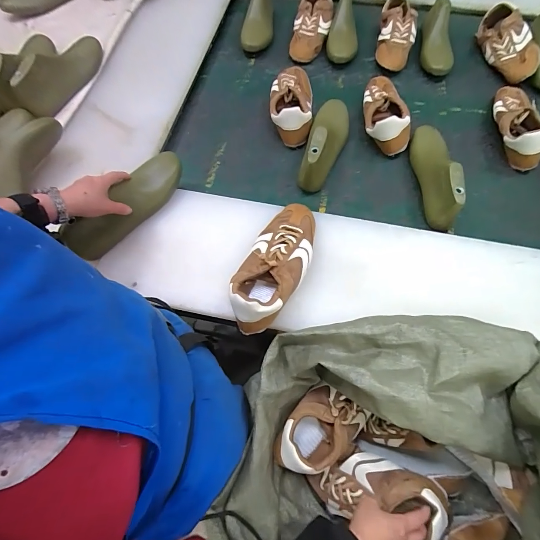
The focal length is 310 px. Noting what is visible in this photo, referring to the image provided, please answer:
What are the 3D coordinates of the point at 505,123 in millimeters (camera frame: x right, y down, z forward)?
(545, -339, 712)

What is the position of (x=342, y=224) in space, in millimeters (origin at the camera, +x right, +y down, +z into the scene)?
(144, -91, 614)

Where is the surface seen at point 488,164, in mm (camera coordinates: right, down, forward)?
(521, -252, 734)

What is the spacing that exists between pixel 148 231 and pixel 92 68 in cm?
46.8

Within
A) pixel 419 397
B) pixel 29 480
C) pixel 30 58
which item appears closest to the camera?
pixel 29 480

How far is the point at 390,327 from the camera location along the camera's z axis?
1.465 feet

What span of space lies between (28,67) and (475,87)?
1.090 m

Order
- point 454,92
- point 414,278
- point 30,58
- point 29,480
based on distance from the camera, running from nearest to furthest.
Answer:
1. point 29,480
2. point 414,278
3. point 30,58
4. point 454,92

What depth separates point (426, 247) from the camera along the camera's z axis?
1.912 feet

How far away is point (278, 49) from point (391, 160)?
484 millimetres

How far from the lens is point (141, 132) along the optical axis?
0.726 metres

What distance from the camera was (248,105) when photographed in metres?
0.808

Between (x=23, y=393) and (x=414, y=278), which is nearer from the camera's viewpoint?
(x=23, y=393)

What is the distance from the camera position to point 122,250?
579 mm

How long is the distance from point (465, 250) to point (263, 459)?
509 mm

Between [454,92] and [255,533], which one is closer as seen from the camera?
[255,533]

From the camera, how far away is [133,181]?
23.38 inches

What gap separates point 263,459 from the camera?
48.0 cm

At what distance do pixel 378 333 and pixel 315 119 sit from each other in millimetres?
531

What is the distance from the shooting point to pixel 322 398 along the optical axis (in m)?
0.520

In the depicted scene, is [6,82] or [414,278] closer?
[414,278]

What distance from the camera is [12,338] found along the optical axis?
17.5 centimetres

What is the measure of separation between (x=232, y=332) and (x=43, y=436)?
103.3 centimetres
